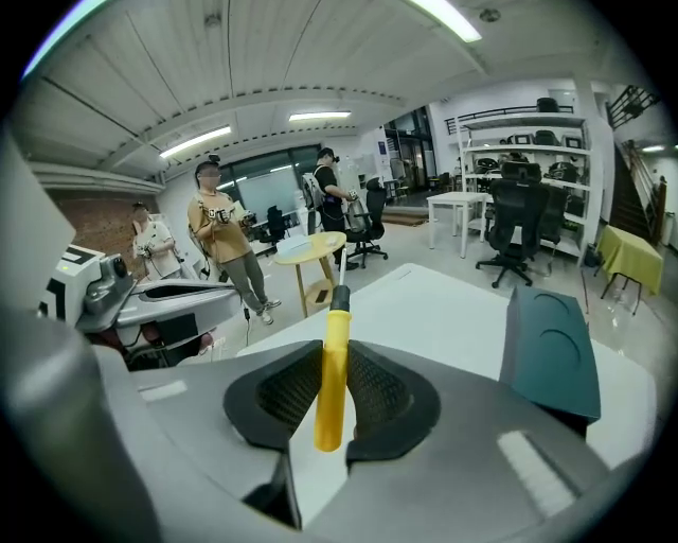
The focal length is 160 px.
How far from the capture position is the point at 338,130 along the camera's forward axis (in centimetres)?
389.9

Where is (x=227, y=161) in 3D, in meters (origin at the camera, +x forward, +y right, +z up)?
(3.265, -2.889, 2.735)

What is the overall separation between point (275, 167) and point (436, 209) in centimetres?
459.0

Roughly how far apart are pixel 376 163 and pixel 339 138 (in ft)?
4.67

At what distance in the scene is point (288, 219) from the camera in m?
4.43

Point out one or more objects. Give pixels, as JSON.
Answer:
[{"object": "screwdriver handle", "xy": [333, 393]}]

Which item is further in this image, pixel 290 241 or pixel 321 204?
pixel 321 204

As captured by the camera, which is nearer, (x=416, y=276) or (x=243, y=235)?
(x=416, y=276)

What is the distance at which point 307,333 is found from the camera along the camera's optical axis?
36.3 cm

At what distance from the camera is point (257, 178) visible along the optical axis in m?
3.87

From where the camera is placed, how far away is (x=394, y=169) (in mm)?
4978

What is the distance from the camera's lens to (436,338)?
26.6 cm

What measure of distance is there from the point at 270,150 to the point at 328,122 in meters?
1.72

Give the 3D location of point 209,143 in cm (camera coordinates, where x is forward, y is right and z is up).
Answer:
(239.7, -279.0, 266.3)

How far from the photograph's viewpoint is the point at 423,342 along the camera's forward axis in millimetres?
270

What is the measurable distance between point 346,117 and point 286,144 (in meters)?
1.76

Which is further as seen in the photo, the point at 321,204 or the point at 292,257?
the point at 321,204

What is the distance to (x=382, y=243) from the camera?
2841 mm
